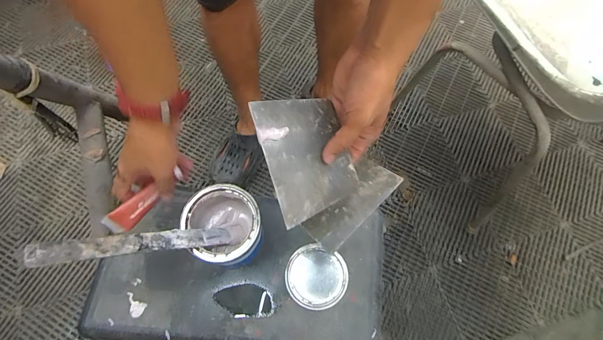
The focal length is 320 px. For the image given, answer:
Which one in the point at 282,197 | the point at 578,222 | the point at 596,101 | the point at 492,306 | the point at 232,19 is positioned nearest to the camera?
the point at 282,197

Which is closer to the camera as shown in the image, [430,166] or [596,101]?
[596,101]

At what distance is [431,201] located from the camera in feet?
2.98

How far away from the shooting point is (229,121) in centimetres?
97.8

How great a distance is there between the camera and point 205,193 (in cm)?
44.6

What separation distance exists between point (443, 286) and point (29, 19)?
157.0 cm

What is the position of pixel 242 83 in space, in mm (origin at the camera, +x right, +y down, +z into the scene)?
(-143, -209, 776)

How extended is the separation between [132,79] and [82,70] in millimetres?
886

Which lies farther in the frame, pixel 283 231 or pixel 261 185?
pixel 261 185

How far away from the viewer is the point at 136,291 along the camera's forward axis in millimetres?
493

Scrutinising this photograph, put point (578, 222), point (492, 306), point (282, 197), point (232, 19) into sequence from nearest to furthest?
point (282, 197) < point (232, 19) < point (492, 306) < point (578, 222)

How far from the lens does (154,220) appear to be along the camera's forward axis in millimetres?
523

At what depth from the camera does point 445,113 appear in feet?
3.30

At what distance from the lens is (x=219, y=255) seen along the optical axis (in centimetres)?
42.5

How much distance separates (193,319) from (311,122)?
35.5 cm

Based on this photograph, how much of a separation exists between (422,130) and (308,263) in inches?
25.55

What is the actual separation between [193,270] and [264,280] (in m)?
0.12

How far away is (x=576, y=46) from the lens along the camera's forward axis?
64.0 cm

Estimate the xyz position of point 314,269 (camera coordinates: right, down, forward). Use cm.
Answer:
(2.1, 16.0, 51.9)

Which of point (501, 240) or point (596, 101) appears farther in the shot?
point (501, 240)

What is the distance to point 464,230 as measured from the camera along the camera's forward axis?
0.86m

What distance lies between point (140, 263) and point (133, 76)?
0.31 m

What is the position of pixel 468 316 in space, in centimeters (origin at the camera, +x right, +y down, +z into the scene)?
(41.1, 35.9, 78.7)
